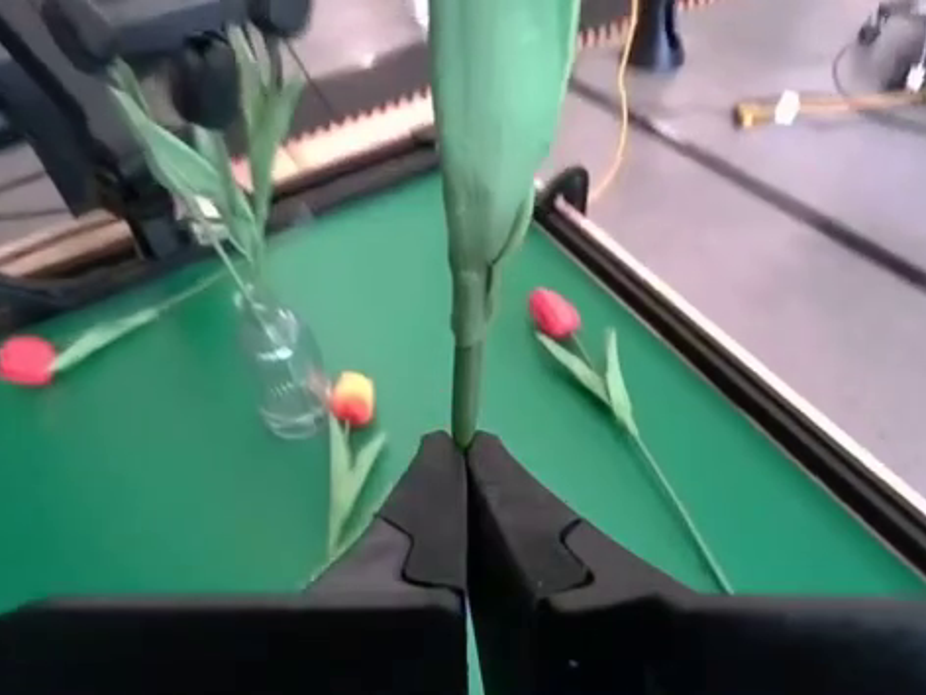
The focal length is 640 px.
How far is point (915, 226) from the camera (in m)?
2.05
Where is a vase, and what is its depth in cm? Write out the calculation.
Location: (277, 336)
Edge pixels: (253, 368), (318, 352)
Apparent size = √((318 - 253)² + (368 - 352)²) = 67 px
Actual size ≈ 5.0 cm
Distance = focal length · actual size / apparent size = 640 · 5.0 / 67 = 47.8 cm
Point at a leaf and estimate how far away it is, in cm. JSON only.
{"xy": [585, 375], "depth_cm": 52.0}
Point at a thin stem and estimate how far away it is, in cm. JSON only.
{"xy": [669, 491], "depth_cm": 45.1}
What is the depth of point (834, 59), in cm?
284.6
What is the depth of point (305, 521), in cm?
47.0
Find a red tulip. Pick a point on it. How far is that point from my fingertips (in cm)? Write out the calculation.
Where the fingertips would meet: pixel (461, 466), depth ≈ 10.9 cm
Red tulip: pixel (556, 315), depth ≈ 55.3 cm
Forward = object depth - fingertip depth = 55.3 - 10.9 = 44.4 cm
Right of the fingertips ≈ 12.5 cm
Down from the fingertips ≈ -5.6 cm
Distance = √(forward² + right² + down²) = √(44.4² + 12.5² + (-5.6)²) = 46.5 cm
